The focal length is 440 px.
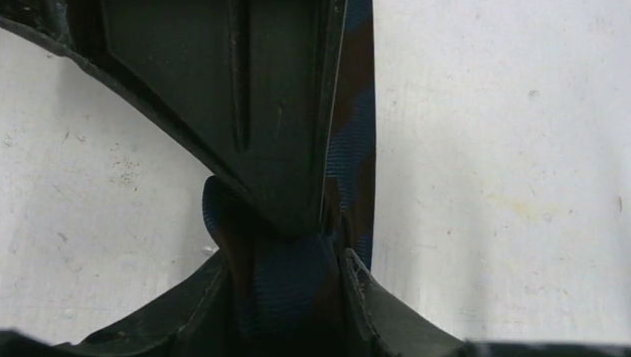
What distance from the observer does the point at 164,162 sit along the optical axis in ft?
0.523

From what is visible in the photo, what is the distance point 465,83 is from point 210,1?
0.124 m

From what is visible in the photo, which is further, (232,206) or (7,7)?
(232,206)

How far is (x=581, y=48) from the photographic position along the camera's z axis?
0.664 ft

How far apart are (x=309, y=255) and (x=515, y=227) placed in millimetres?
94

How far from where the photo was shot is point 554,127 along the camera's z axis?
188 mm

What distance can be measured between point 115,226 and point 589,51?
0.215m

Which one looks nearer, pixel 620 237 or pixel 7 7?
pixel 7 7

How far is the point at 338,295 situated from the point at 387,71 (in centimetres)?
10.3

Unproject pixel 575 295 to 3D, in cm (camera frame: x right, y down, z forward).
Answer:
(10.0, 4.5, 16.6)

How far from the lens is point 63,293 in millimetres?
141

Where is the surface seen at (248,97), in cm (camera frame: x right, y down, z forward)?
(-1.7, -2.0, 10.9)

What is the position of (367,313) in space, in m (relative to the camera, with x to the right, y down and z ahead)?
(0.010, 0.027, 0.086)

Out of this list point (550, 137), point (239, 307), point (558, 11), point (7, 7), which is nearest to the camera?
point (7, 7)

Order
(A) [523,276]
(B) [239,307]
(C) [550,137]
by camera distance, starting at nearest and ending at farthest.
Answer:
(B) [239,307] < (A) [523,276] < (C) [550,137]

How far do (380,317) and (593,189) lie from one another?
14.2cm

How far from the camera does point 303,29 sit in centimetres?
10.3

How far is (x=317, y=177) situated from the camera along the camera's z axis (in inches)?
4.59

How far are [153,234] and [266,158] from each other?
0.203 feet

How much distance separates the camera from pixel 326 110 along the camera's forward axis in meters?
0.111

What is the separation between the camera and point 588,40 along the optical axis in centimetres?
20.4

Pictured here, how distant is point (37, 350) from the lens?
0.126 ft

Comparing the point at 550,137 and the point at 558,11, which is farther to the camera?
the point at 558,11
